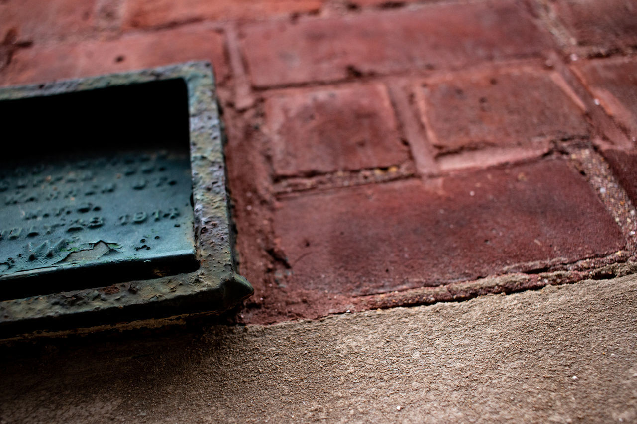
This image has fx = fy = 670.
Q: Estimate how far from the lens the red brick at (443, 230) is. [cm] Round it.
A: 42 cm.
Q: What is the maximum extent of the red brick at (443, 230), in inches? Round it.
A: 8 in.
